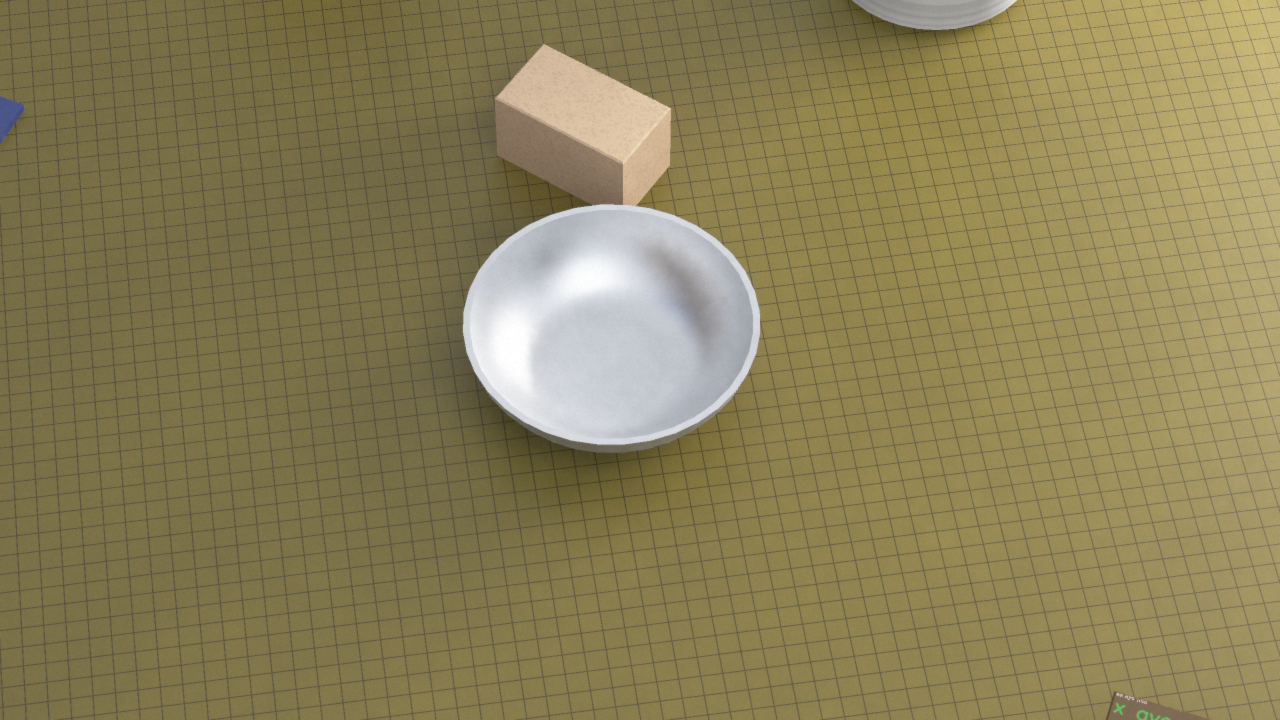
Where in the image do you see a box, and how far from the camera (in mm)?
(582, 130), 1480 mm

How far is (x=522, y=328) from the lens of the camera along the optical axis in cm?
145.8

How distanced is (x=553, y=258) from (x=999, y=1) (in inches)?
10.14

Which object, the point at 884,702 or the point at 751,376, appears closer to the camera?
the point at 884,702

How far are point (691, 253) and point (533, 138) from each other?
0.094 meters

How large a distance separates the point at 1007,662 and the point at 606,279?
0.821 feet

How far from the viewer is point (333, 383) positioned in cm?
145.1

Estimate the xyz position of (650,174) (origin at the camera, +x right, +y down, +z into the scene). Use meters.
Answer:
(0.005, -0.083, 1.505)

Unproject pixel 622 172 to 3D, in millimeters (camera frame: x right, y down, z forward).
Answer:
(-8, -82, 1475)

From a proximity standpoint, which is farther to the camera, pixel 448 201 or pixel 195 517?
pixel 448 201

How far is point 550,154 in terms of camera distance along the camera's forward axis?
1498mm

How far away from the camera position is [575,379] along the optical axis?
144.8 cm

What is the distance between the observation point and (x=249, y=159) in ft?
4.998

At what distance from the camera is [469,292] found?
143.5 cm

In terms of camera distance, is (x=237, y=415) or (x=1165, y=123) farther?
(x=1165, y=123)

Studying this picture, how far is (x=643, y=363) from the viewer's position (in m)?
1.453

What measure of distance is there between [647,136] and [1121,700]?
34.0 centimetres

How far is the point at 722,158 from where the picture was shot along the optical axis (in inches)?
60.03
